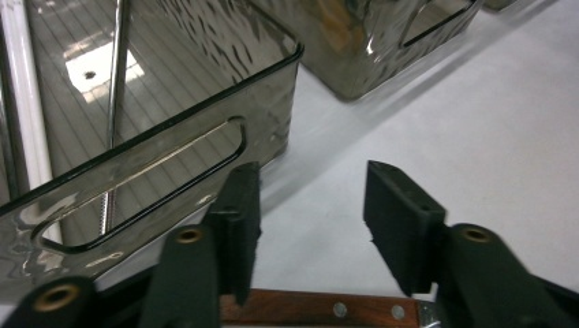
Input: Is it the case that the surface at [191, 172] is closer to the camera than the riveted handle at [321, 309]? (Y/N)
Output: N
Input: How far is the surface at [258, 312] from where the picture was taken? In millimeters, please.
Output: 138 millimeters
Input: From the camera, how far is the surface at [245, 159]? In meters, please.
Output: 0.154 meters
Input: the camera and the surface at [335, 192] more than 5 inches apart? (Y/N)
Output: Y
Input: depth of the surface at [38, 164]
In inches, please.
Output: 6.6 inches
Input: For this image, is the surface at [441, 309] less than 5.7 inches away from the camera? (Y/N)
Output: Y
